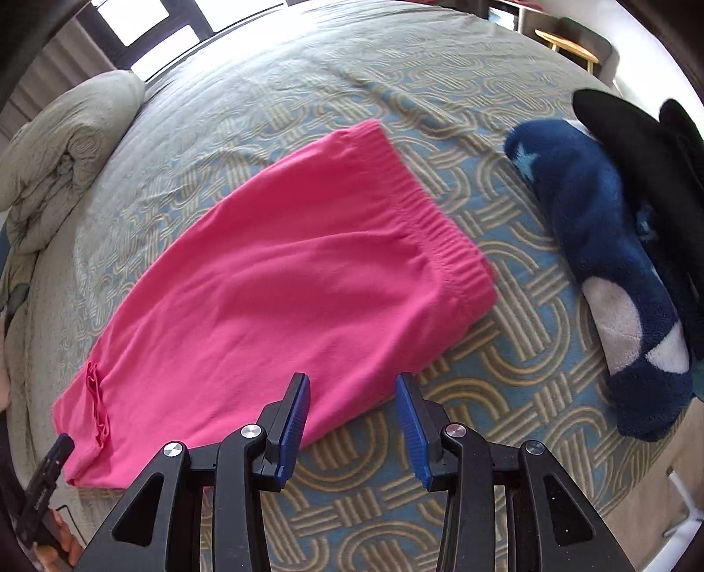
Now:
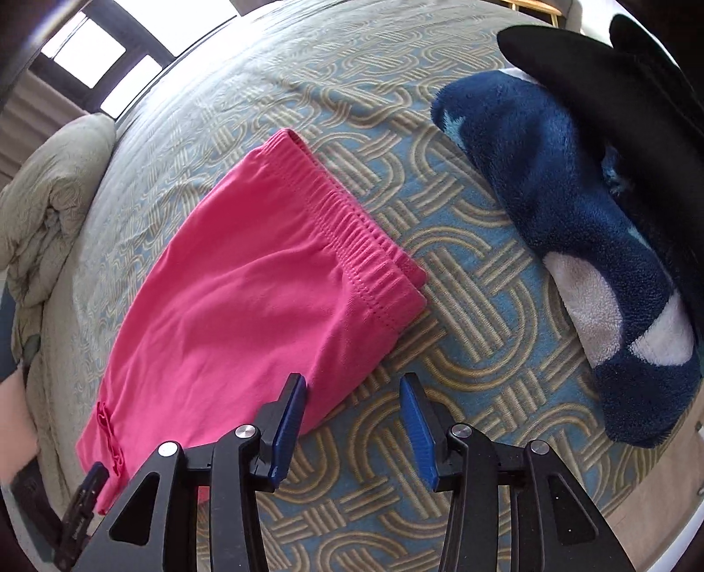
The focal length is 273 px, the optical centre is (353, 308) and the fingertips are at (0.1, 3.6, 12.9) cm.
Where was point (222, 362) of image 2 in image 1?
[269, 335]
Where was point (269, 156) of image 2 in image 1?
[359, 140]
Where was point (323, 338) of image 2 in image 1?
[401, 320]
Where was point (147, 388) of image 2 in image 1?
[159, 353]
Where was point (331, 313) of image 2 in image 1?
[406, 299]
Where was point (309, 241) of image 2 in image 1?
[391, 228]
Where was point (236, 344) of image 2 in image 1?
[291, 317]
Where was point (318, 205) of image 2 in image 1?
[403, 197]
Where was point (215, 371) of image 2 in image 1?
[259, 343]
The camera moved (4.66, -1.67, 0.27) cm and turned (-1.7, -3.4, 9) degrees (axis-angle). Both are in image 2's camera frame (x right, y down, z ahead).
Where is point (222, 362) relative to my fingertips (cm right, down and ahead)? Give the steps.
In image 1: (269, 335)
Lens distortion: too large to triangulate
Estimated depth ≈ 16.0 cm
Right of the camera ≈ -8.4 cm
Down from the camera ≈ 3.5 cm
From the fingertips = (right, down, depth) - fingertips = (-8.4, 3.5, 16.0) - (0.1, 3.6, 12.9) = (-8.5, -0.1, 3.1) cm
Is that point where the fingertips would close? no
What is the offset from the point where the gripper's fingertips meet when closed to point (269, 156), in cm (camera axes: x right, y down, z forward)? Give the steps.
In image 1: (359, 140)
Lens distortion: too large to triangulate
Estimated depth ≈ 15.4 cm
Right of the camera ≈ -5.5 cm
Down from the camera ≈ -10.0 cm
From the fingertips = (right, down, depth) - fingertips = (-5.5, -10.0, 15.4) - (0.1, 3.6, 12.9) = (-5.6, -13.6, 2.5) cm
Is that point where the fingertips would close? no
